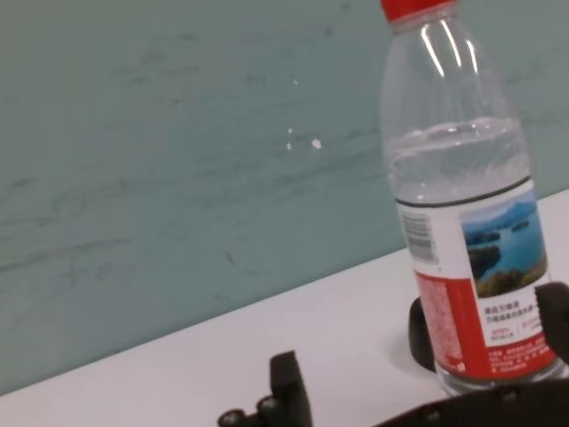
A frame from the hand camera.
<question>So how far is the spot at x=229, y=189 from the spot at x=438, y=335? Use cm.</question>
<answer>Best guess: 28.6 cm.</answer>
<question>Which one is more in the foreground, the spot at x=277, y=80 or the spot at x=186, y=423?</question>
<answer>The closer one is the spot at x=186, y=423.</answer>
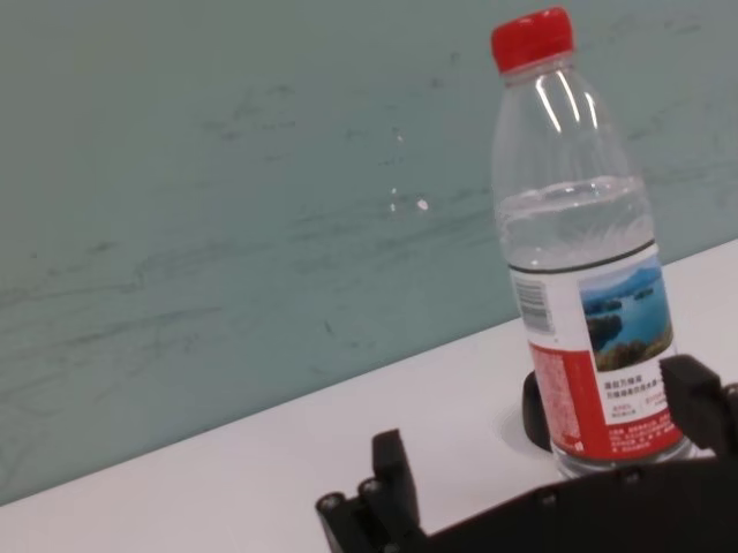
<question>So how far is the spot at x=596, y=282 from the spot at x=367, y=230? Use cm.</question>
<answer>Best guess: 30.8 cm.</answer>
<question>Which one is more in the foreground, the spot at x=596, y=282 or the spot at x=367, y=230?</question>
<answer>The closer one is the spot at x=596, y=282.</answer>
